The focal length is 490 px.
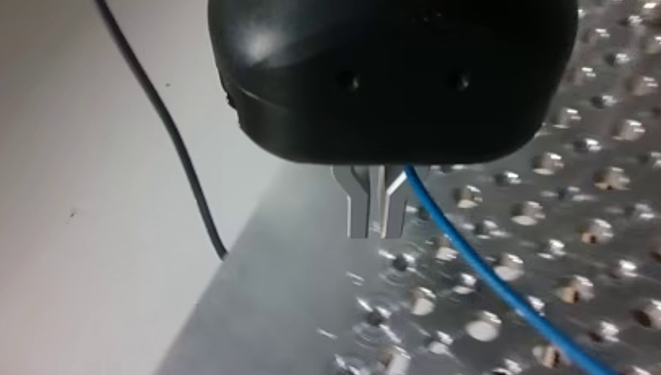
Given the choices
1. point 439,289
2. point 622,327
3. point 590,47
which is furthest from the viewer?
point 590,47

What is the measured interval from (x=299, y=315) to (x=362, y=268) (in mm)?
27

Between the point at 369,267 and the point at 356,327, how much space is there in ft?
0.069

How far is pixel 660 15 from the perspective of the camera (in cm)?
18.3

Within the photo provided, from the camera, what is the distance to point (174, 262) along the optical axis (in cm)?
46.8

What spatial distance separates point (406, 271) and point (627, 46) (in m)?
0.118

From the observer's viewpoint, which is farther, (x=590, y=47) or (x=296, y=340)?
(x=590, y=47)

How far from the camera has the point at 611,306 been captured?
14.0 centimetres

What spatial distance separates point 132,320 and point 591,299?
40.1cm

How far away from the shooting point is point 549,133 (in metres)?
0.173

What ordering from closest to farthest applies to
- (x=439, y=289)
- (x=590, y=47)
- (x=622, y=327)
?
(x=622, y=327)
(x=439, y=289)
(x=590, y=47)

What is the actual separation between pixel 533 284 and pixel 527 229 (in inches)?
0.73

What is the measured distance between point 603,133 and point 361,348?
4.29 inches

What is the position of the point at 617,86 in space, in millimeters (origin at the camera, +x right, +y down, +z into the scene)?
(102, -36, 176)

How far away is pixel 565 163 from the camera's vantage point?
0.545 feet

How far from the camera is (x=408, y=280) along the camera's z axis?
161mm

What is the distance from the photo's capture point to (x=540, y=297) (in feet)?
0.479

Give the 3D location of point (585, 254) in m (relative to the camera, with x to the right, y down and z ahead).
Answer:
(0.078, 0.020, 0.149)

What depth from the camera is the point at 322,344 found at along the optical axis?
0.158 m

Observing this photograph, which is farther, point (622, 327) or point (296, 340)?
point (296, 340)

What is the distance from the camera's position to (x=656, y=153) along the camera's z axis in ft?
0.523

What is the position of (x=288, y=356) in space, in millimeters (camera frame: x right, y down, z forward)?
(-14, 55, 160)

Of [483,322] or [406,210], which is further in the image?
[406,210]
